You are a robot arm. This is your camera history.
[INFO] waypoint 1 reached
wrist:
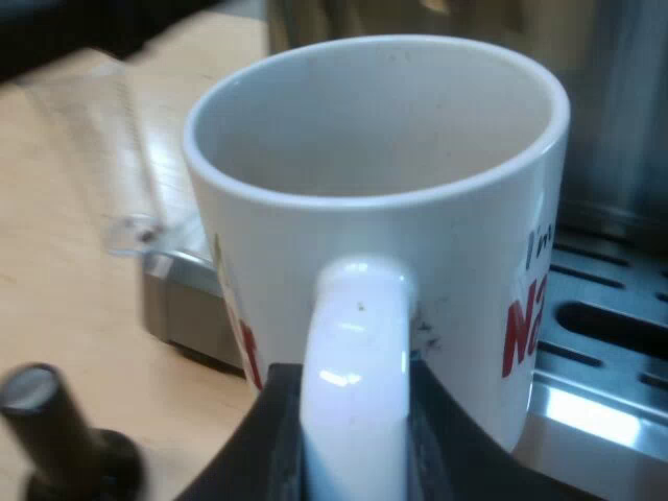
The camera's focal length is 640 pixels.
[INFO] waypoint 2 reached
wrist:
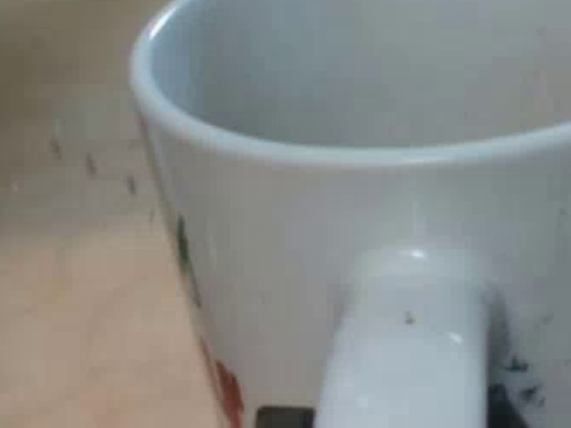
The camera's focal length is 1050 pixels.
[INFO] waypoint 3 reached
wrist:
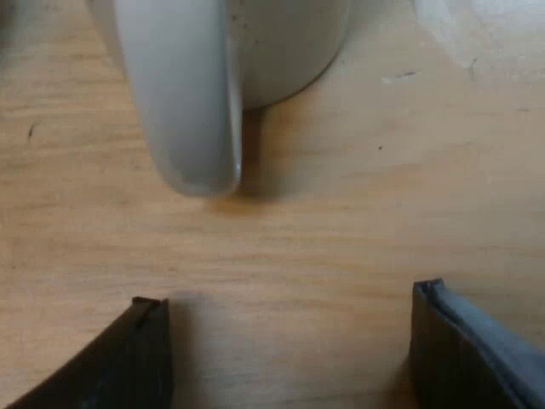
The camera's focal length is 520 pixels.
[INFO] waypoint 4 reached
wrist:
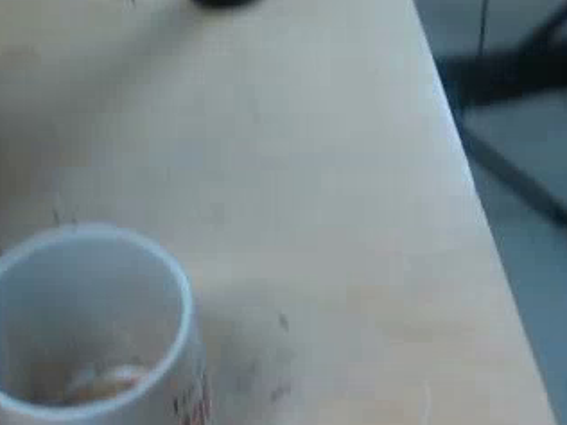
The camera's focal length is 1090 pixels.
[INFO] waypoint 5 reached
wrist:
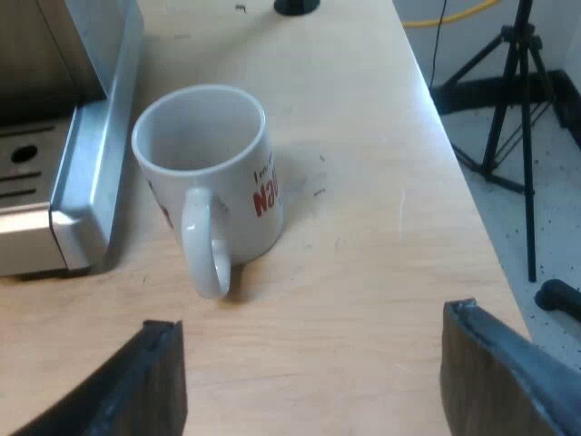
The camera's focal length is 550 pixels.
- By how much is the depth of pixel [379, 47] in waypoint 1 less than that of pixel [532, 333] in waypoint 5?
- 98.5 cm
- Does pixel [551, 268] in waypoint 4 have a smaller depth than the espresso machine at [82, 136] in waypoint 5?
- No
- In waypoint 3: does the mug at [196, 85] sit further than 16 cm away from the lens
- No
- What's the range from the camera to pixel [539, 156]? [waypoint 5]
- 144.0 cm
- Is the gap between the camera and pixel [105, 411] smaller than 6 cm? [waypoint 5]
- No
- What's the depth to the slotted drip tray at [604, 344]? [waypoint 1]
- 23.6 cm
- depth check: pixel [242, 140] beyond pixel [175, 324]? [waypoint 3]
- Yes
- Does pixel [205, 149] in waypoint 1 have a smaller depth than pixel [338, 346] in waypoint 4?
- Yes
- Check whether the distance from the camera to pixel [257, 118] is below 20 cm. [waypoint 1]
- Yes
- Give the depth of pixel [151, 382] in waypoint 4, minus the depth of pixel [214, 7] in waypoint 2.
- 20.3 cm
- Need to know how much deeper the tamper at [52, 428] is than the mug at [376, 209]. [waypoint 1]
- 12.1 cm
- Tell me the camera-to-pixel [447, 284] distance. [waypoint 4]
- 50.0 cm
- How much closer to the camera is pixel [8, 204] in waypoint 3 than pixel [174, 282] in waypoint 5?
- 23.5 cm
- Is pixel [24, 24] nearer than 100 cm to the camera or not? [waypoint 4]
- Yes
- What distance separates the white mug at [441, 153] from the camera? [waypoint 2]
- 10.9 cm
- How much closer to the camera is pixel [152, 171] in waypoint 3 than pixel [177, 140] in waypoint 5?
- 22.6 cm
